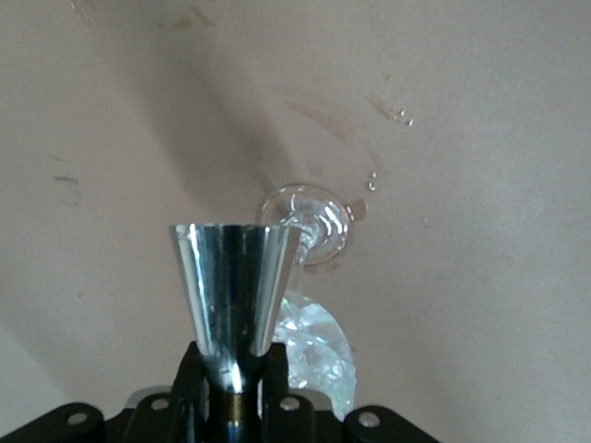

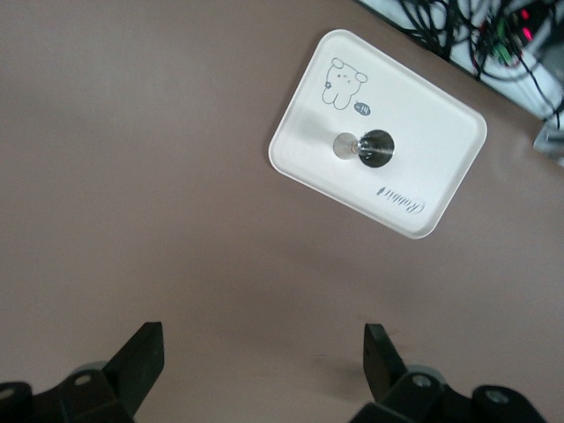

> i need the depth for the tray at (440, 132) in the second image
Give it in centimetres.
54.3 centimeters.
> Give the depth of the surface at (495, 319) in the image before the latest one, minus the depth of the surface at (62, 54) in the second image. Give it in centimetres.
-7.0 centimeters.
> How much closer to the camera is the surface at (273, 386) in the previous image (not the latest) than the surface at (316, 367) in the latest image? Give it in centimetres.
48.3 centimeters.
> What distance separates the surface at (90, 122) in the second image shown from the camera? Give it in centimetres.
46.6 centimeters.
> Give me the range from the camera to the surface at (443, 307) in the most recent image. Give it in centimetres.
62.4 centimeters.
